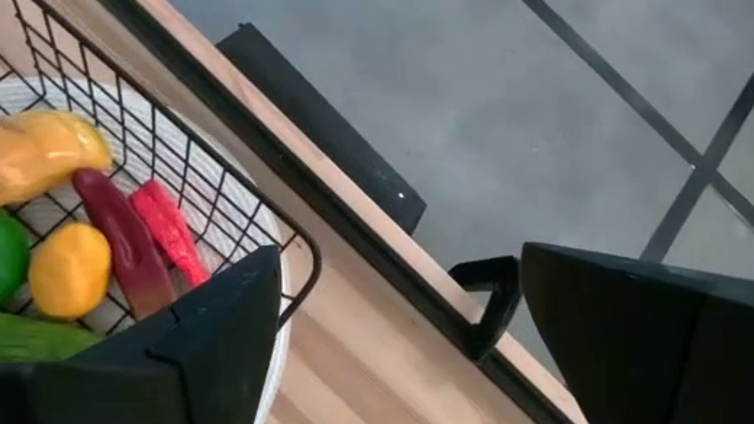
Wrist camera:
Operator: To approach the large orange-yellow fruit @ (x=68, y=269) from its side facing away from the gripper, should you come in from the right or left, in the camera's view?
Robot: left
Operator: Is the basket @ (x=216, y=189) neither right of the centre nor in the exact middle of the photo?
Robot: yes
